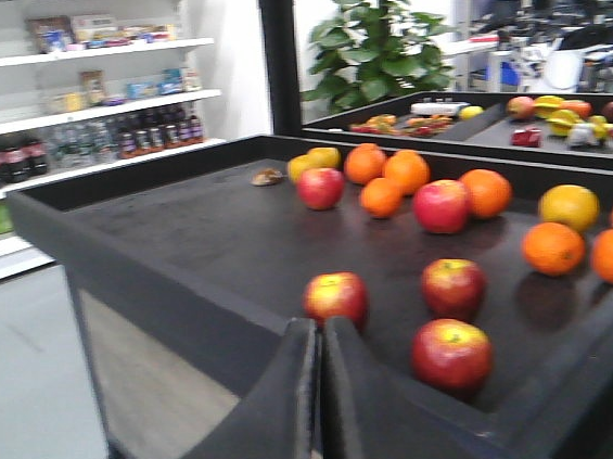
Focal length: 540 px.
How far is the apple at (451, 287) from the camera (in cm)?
59.9
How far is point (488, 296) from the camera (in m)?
0.70
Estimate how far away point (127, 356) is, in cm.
110.0
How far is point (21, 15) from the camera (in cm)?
277.0
